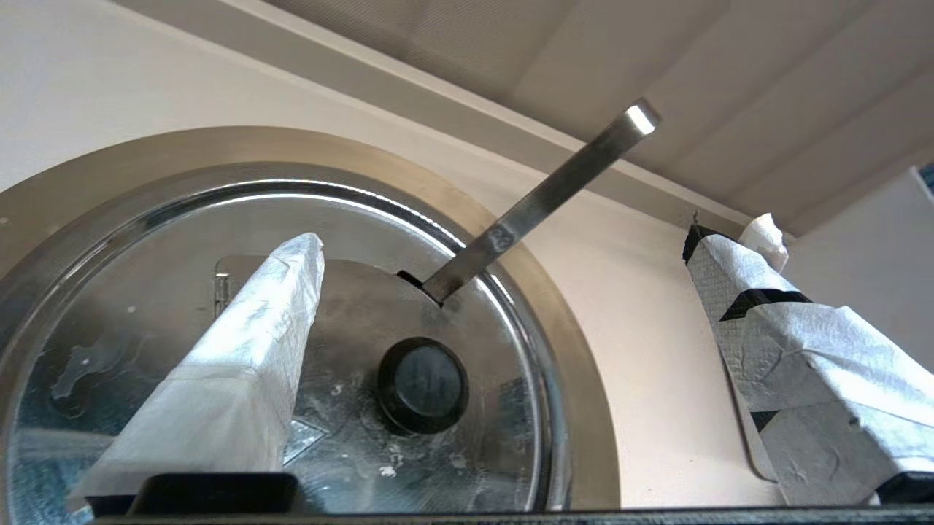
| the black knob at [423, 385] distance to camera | 207mm |
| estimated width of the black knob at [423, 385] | 43mm |
